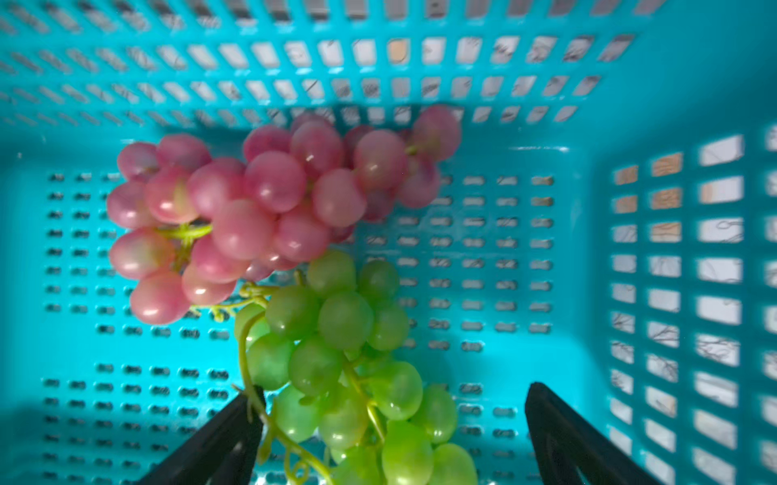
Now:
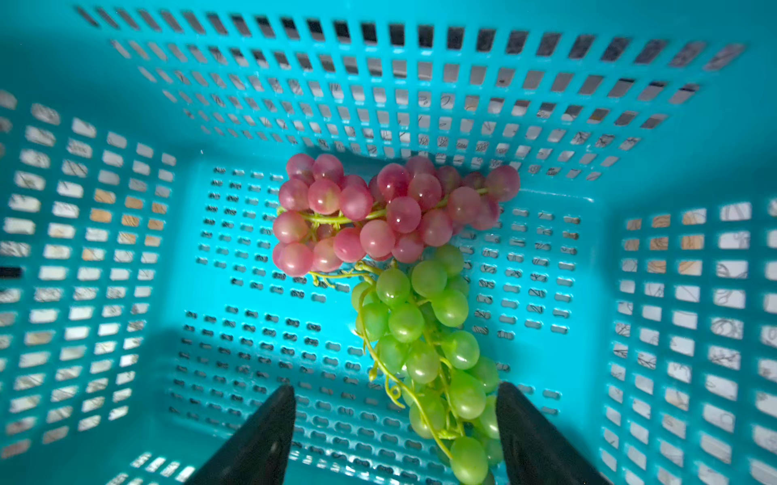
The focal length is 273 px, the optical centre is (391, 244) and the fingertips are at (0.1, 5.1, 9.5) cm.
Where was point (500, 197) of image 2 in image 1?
[437, 157]
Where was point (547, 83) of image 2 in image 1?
out of view
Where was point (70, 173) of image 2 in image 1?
out of view
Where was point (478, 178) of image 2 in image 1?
[405, 136]
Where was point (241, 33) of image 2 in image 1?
out of view
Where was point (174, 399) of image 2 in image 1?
out of view
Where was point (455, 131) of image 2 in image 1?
[353, 67]
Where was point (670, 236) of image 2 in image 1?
[683, 185]
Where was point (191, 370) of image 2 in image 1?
[64, 456]
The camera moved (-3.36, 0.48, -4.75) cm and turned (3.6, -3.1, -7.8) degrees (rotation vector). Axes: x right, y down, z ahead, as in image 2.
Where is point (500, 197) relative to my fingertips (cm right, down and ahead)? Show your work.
Same point in image 1: (437, 157)
Lens distortion: small
Without the rotation = (437, 157) rotated by (-3.6, 3.1, 7.8) degrees = (462, 183)
Shift in x = 462 − 500 = -38 px
Pixels from centre = 462 − 391 = 71 px
Depth = (focal length × move right − pixels from centre × move ahead) ÷ shift = (273 × (-3.36) − 71 × (-4.75)) ÷ (-38) = (-917.28 − (-337.25)) ÷ (-38) = -580.03 ÷ (-38) = 15.3 cm
Right of the camera = (x − centre x) × depth ÷ focal length = (500 − 391) × 15.3 ÷ 273 = 6.1 cm
Down from the camera = (y − centre y) × depth ÷ focal length = (197 − 244) × 15.3 ÷ 273 = -2.6 cm
From the fingertips = (right, down, depth) − fingertips = (6.1, -2.6, 15.3) − (0.1, 5.1, 9.5) = (6.0, -7.7, 5.8) cm
Between the fingers? no
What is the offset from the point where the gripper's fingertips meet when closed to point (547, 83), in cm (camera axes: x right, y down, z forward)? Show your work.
Same point in image 1: out of view, so can't triangulate
Depth by eye ≈ 10.8 cm
Right of the camera ≈ 6.2 cm
Down from the camera ≈ -6.0 cm
From the fingertips = (right, down, depth) − fingertips = (6.2, -6.0, 10.8) − (0.1, 5.1, 9.5) = (6.1, -11.1, 1.3) cm
Between the fingers? no
